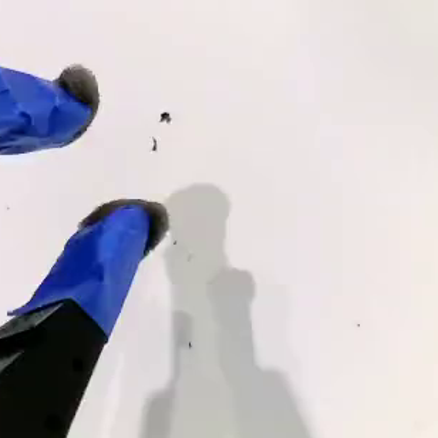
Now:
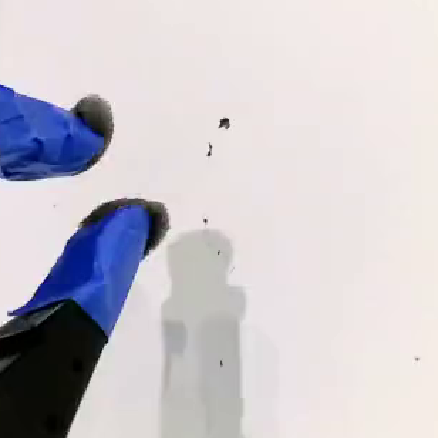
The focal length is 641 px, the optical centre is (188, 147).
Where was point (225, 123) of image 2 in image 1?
[165, 116]
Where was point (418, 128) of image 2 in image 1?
[344, 112]
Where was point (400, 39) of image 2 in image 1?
[322, 28]
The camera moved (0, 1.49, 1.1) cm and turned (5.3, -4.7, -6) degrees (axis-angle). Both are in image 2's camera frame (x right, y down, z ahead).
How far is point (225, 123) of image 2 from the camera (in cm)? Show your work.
Match in image 1: (165, 116)
Lens distortion: small
With the camera's turn undone = (165, 116) rotated by (-5.3, 4.7, 6) degrees = (218, 176)
Shift in y = 176 - 123 = 53 px
Pixels from centre = 176 - 147 = 29 px
Depth = (focal length * move down - pixels from centre * move ahead) / shift = (641 * 1.49 - 29 * 1.1) / 53 = (955.09 - 31.9) / 53 = 923.19 / 53 = 17.4 cm
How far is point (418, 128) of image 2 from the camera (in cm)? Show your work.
Match in image 1: (344, 112)
Lens distortion: small
With the camera's turn undone = (344, 112) rotated by (-5.3, 4.7, 6) degrees = (401, 191)
Shift in y = 191 - 128 = 63 px
Pixels from centre = 191 - 147 = 44 px
Depth = (focal length * move down - pixels from centre * move ahead) / shift = (641 * 1.49 - 44 * 1.1) / 63 = (955.09 - 48.4) / 63 = 906.69 / 63 = 14.4 cm
